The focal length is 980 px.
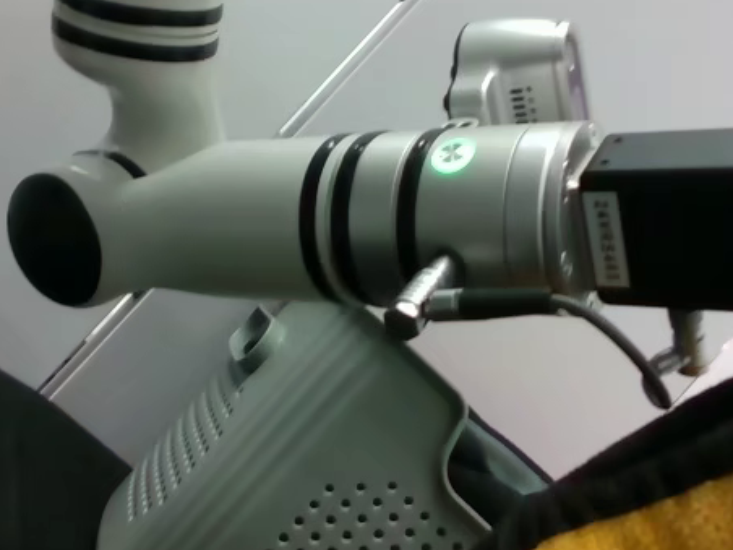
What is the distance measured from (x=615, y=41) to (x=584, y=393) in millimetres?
269

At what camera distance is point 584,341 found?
2.528 feet

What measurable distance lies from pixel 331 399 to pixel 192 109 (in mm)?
168

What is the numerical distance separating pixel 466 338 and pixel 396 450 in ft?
0.955

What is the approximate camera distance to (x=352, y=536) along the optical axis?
17.85 inches

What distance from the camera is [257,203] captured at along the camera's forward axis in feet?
0.972

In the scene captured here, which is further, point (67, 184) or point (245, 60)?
point (245, 60)

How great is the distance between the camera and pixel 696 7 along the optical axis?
0.735 m

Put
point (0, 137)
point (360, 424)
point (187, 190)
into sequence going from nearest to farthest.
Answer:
point (187, 190) < point (360, 424) < point (0, 137)

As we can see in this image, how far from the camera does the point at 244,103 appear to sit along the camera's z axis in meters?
0.633

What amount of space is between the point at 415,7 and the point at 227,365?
275 millimetres

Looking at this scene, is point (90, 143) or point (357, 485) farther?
point (90, 143)

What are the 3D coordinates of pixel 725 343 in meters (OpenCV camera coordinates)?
(0.284, 0.054, 0.803)

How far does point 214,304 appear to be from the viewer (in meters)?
0.651

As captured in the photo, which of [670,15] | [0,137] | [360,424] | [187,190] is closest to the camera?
[187,190]

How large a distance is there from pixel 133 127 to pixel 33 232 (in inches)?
1.96

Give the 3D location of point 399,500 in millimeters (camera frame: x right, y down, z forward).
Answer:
(15, 102, 453)

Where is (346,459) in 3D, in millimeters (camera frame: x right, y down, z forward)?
(-9, 84, 452)

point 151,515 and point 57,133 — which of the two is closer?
point 151,515

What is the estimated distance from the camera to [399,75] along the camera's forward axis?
667 millimetres

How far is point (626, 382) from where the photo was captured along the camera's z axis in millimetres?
792

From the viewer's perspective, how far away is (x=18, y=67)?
59.4 cm

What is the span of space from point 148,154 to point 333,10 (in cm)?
33.3
